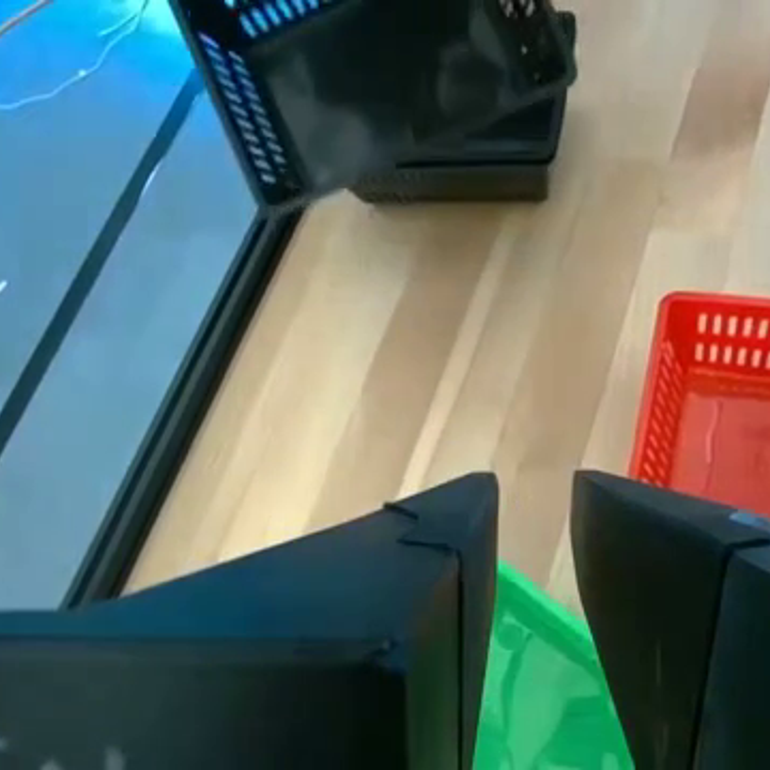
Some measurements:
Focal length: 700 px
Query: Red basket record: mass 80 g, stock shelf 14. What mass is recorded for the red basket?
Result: 80 g
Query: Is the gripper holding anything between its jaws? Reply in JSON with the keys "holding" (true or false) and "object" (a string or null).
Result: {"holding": false, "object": null}
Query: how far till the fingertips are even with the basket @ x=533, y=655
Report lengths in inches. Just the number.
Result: 6.5
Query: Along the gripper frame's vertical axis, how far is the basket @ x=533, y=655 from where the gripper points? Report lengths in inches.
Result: down by 6.7
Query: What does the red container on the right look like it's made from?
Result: plastic
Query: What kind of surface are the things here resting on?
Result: light wood-grain surface
